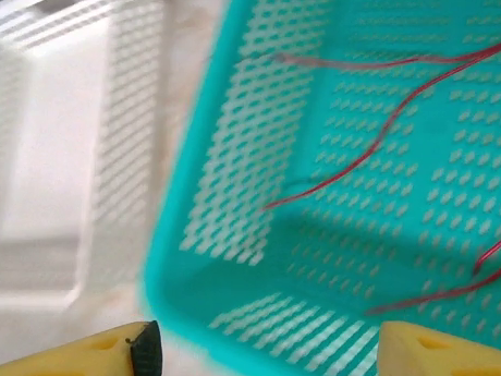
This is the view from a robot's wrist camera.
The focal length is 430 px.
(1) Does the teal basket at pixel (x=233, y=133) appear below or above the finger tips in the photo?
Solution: above
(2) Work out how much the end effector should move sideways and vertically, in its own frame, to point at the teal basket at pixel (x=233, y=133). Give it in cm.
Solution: left: 2.2 and down: 2.6
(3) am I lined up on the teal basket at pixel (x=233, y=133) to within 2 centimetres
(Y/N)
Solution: N
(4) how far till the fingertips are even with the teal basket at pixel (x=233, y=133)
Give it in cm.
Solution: 21.0
